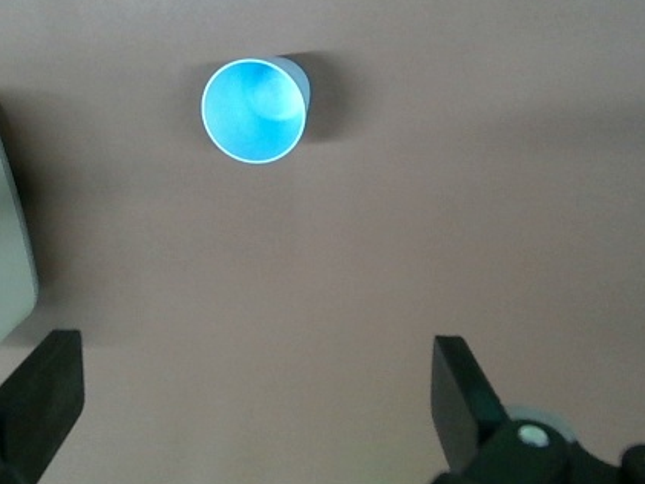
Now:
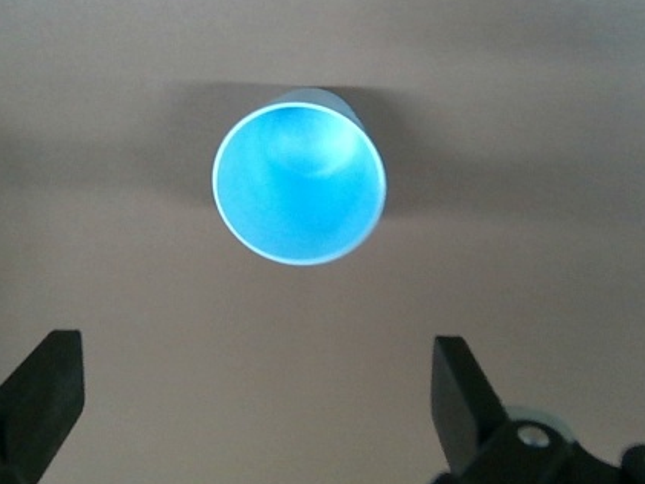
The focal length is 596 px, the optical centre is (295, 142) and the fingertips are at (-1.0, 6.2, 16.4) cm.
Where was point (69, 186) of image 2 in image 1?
[129, 146]
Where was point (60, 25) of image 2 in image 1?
[110, 39]
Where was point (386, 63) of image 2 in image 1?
[318, 33]
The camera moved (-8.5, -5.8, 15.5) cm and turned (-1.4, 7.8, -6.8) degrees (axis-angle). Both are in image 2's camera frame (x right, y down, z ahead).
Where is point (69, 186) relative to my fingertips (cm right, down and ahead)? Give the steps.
Same point in image 1: (129, 146)
Lens distortion: small
Without the rotation = (129, 146) rotated by (1.4, -7.8, 6.8) degrees = (39, 106)
Shift in y = 106 - 186 = -80 px
Pixels from centre = 106 - 142 = -36 px
Depth = (focal length * move down - pixels from centre * move ahead) / shift = (596 * (-5.8) - (-36) * 15.5) / (-80) = (-3456.8 - (-558)) / (-80) = -2898.8 / (-80) = 36.2 cm
Right of the camera = (x - centre x) * depth / focal length = (69 - 295) * 36.2 / 596 = -13.7 cm
Down from the camera = (y - centre y) * depth / focal length = (186 - 142) * 36.2 / 596 = 2.7 cm
From the fingertips = (right, down, depth) - fingertips = (-13.7, 2.7, 36.2) - (-1.0, 6.2, 16.4) = (-12.7, -3.5, 19.8) cm
Is that point where the fingertips would close? no
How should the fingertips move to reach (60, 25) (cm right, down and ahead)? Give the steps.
Same point in image 1: (110, 39)
Lens distortion: small
Without the rotation = (110, 39) rotated by (1.4, -7.8, 6.8) degrees = (31, -9)
Shift in y = -9 - 25 = -34 px
Pixels from centre = -9 - 142 = -151 px
Depth = (focal length * move down - pixels from centre * move ahead) / shift = (596 * (-5.8) - (-151) * 15.5) / (-34) = (-3456.8 - (-2340.5)) / (-34) = -1116.3 / (-34) = 32.8 cm
Right of the camera = (x - centre x) * depth / focal length = (60 - 295) * 32.8 / 596 = -12.9 cm
Down from the camera = (y - centre y) * depth / focal length = (25 - 142) * 32.8 / 596 = -6.4 cm
From the fingertips = (right, down, depth) - fingertips = (-12.9, -6.4, 32.8) - (-1.0, 6.2, 16.4) = (-11.9, -12.6, 16.4) cm
Is that point where the fingertips would close? no
